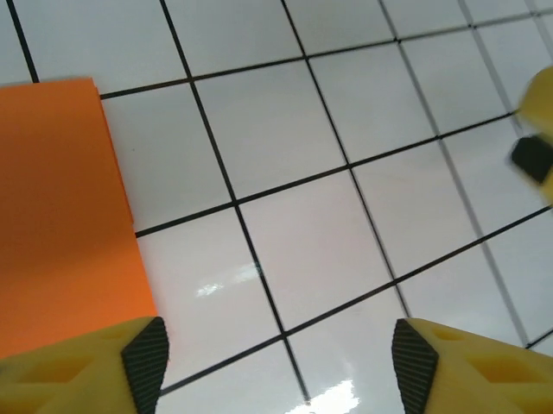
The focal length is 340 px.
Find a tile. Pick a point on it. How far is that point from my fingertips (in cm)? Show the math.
Where the fingertips would meet: pixel (280, 333), depth ≈ 9.4 cm
Tile: pixel (275, 138), depth ≈ 26.7 cm
Forward = object depth − fingertip depth = 26.7 − 9.4 = 17.3 cm
Right of the fingertips ≈ -0.1 cm
Down from the fingertips ≈ -8.9 cm
Total distance = √(forward² + right² + down²) = √(17.3² + (-0.1)² + (-8.9)²) = 19.5 cm
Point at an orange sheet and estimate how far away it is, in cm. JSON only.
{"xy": [73, 279], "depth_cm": 21.1}
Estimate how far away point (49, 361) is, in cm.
6.9
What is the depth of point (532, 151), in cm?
17.3
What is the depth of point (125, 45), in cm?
24.8
